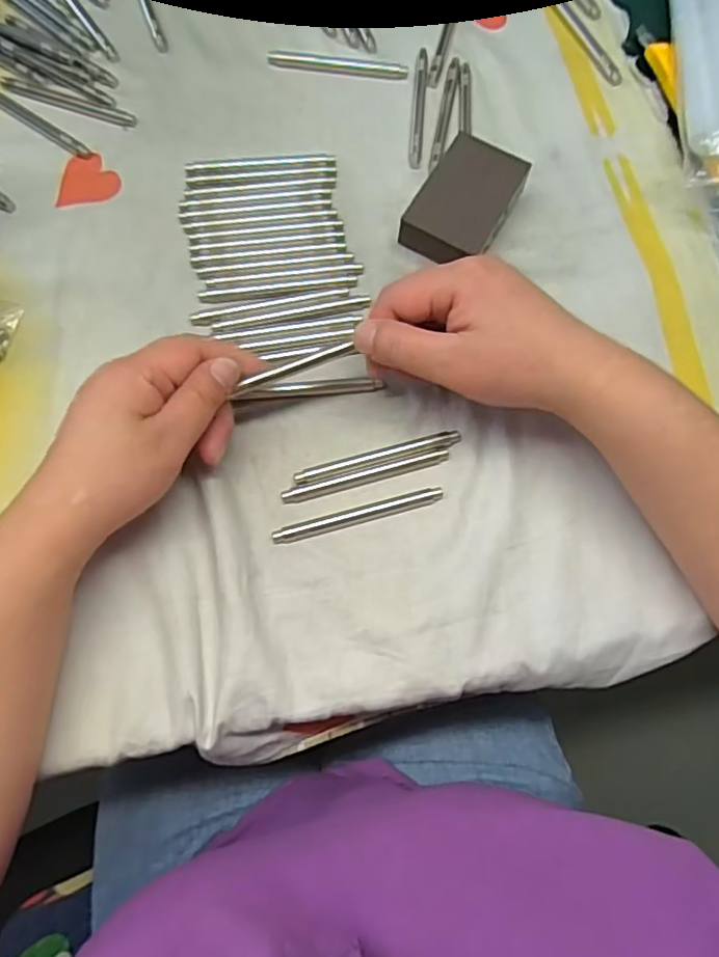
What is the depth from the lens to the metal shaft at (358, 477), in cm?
34.3
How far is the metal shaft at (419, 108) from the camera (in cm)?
40.9
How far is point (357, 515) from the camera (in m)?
0.335
